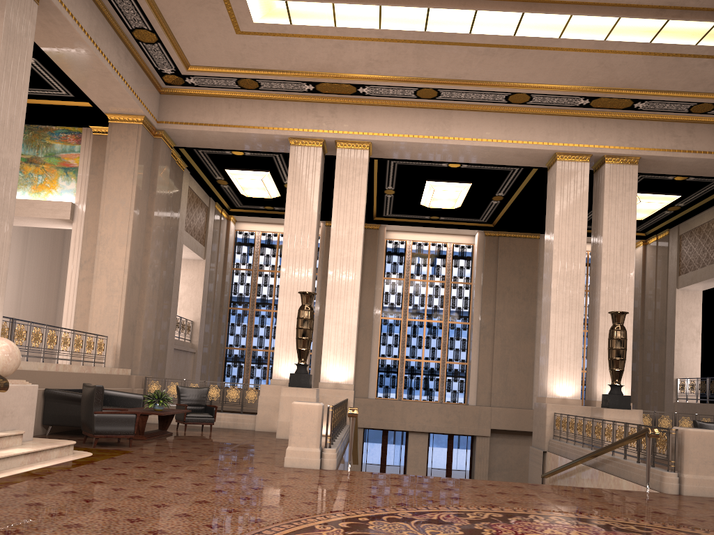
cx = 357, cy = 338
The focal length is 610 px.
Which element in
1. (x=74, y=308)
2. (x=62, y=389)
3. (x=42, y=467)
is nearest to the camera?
(x=42, y=467)

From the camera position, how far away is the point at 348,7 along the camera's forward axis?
1020cm

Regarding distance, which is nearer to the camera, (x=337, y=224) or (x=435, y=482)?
(x=435, y=482)

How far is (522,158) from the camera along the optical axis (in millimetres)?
13670

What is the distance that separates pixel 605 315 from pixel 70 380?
10.5 meters

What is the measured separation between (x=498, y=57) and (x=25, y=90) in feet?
26.2

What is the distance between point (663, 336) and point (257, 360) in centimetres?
1263

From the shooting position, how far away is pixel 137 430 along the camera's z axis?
954 centimetres

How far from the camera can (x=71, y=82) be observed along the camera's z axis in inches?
452

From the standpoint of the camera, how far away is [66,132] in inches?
536

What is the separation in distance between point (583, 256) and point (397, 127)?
4816 mm

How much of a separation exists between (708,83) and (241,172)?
1068 centimetres

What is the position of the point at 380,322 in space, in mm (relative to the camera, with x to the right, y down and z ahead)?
(777, -502, 20432)

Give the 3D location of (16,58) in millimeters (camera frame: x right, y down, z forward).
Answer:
(-4642, -3816, 8372)

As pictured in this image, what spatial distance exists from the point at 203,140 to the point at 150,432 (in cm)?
712

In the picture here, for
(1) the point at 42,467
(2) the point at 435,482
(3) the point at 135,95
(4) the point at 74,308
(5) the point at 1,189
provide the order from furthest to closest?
(4) the point at 74,308 > (3) the point at 135,95 > (5) the point at 1,189 > (2) the point at 435,482 > (1) the point at 42,467

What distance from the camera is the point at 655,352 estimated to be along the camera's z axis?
61.3ft

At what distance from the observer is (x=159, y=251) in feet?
45.3

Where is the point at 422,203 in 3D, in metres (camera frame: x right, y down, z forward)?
(1.89, -3.88, 17.65)

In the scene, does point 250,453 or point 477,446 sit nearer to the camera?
point 250,453

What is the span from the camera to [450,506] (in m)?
5.73

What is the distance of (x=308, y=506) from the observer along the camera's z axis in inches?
207

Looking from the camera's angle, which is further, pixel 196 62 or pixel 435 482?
pixel 196 62
